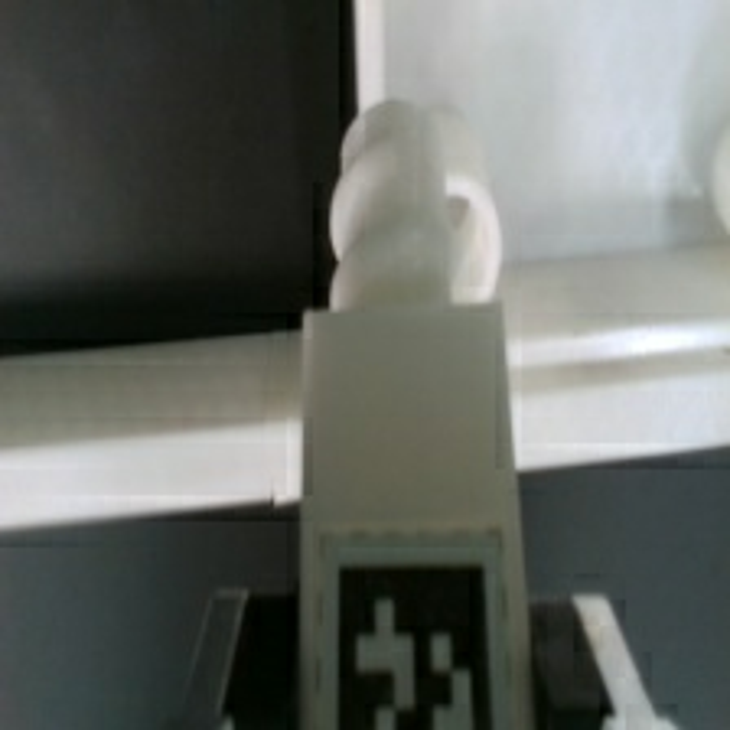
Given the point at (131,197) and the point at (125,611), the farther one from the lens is the point at (125,611).
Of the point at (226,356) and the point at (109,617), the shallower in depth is the point at (226,356).
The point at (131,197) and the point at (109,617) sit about 128 millimeters from each other.
